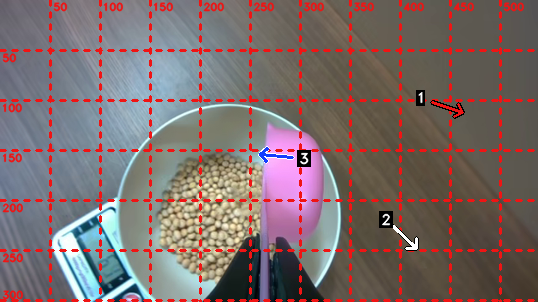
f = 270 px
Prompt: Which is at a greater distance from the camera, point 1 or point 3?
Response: It's point 1.

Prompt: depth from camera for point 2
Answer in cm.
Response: Point 2 sits about 33.4 cm away.

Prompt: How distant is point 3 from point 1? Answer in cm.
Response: Approximately 29.9 cm.

